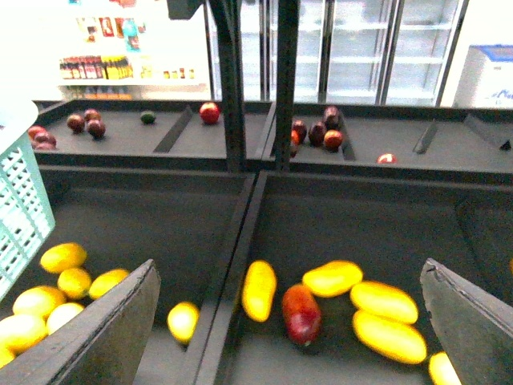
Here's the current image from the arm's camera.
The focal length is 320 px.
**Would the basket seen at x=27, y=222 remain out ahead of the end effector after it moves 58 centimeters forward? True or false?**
false

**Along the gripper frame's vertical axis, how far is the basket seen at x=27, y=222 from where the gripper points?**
16.8 centimeters down

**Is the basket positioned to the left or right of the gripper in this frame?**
left

